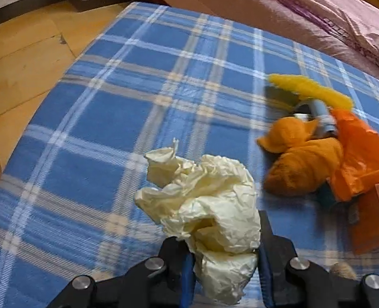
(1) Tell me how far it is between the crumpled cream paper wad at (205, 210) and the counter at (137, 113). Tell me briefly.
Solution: Best guess: 14cm.
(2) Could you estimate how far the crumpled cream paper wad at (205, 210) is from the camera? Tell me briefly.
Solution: Around 8cm.
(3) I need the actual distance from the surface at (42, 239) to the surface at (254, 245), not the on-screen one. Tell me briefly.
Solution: Just about 13cm.
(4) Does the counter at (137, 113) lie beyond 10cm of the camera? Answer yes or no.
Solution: yes
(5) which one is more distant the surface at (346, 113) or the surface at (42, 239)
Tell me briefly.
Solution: I think the surface at (346, 113).
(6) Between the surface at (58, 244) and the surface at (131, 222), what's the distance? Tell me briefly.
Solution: Just about 5cm.
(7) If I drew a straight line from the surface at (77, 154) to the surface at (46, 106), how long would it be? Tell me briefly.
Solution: Roughly 6cm.
